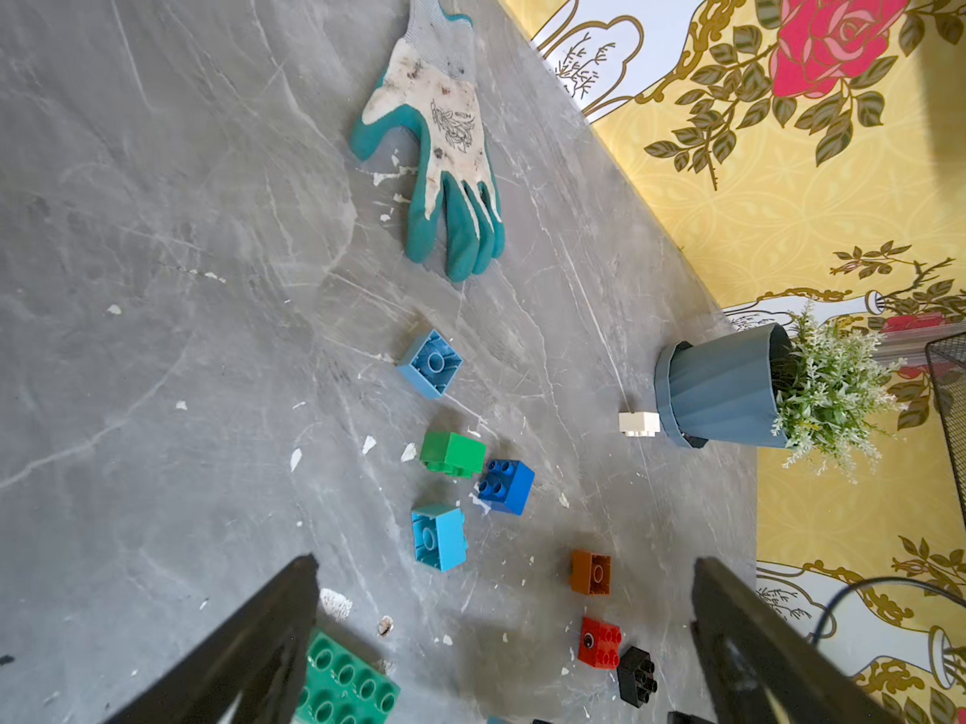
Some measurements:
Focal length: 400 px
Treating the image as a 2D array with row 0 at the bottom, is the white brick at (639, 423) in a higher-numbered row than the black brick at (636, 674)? Yes.
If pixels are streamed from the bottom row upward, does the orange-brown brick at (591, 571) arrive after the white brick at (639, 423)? No.
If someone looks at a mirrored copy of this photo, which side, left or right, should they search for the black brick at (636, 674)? Left.
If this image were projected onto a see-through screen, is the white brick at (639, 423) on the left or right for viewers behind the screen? Left.
